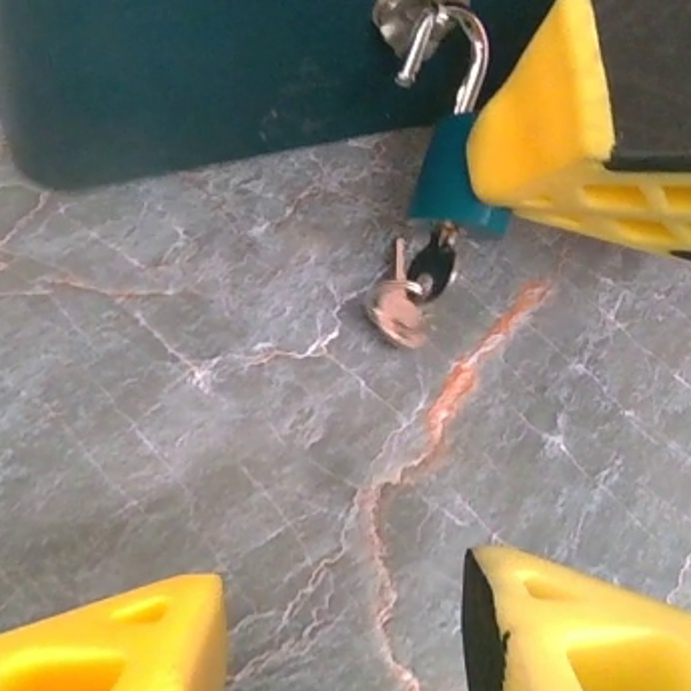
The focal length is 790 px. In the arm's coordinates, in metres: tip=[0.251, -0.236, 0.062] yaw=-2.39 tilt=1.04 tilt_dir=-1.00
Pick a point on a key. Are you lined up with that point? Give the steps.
Key: at (403, 301)
Where the gripper would land if lowered vertically: (258, 654)
Gap right in the image ≈ 0.026 m
Gap up in the image ≈ 0.072 m
Image right, in the arm's axes = (cos(yaw), sin(yaw)) = (cos(-2.39), sin(-2.39)) = (-0.731, -0.683)
Image up, in the arm's axes = (-sin(yaw), cos(yaw)) = (0.683, -0.731)
Move = gap right × image right + gap up × image up = 0.026 × (-0.731, -0.683) + 0.072 × (0.683, -0.731) = (0.030, -0.070) m
Goal = tip + move = (0.251, -0.236) + (0.030, -0.070) = (0.281, -0.306) m
Length of the move = √(0.030² + (-0.070)²) = 0.076 m
Lined up (within 0.02 m)? 0.076 ≥ 0.02, so no
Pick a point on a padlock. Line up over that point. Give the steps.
Padlock: at (453, 173)
Where the gripper would land if lowered vertically: (258, 654)
Gap right in the image ≈ 0.028 m
Gap up in the image ≈ 0.086 m
Image right, in the arm's axes = (cos(yaw), sin(yaw)) = (cos(-2.39), sin(-2.39)) = (-0.731, -0.683)
Image up, in the arm's axes = (-sin(yaw), cos(yaw)) = (0.683, -0.731)
Move = gap right × image right + gap up × image up = 0.028 × (-0.731, -0.683) + 0.086 × (0.683, -0.731) = (0.038, -0.082) m
Goal = tip + move = (0.251, -0.236) + (0.038, -0.082) = (0.289, -0.318) m
Length of the move = √(0.038² + (-0.082)²) = 0.090 m
Lined up already (within 0.02 m)? 0.090 ≥ 0.02, so no
